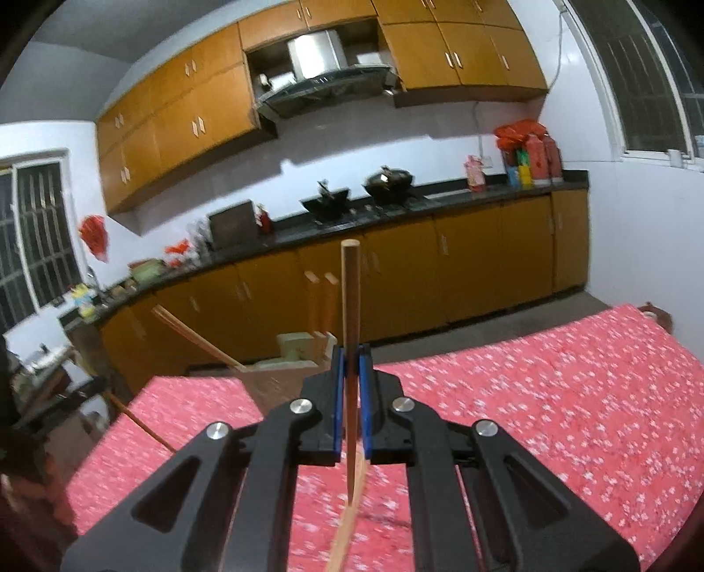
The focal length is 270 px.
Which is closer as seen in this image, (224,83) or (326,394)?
(326,394)

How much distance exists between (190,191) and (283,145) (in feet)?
2.927

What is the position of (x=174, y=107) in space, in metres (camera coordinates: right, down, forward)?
(-1.256, -1.280, 1.291)

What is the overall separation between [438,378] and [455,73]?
5.730ft

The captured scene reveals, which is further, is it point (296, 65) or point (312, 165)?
point (312, 165)

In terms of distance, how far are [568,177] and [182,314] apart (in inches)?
113.39

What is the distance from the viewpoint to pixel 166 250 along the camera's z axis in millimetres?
1911

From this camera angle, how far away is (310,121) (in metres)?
1.683

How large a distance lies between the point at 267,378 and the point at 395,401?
26.6 cm

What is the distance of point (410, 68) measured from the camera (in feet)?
3.970

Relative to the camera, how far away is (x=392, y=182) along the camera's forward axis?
146.9 centimetres

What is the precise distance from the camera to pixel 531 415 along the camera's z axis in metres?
0.276

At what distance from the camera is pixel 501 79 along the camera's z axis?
1.168 metres

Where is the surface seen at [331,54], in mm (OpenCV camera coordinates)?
(-126, -1476, 1239)

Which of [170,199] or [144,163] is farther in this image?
[170,199]

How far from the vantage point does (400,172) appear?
147.6 cm

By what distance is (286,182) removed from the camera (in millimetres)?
1844

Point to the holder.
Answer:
(291, 361)
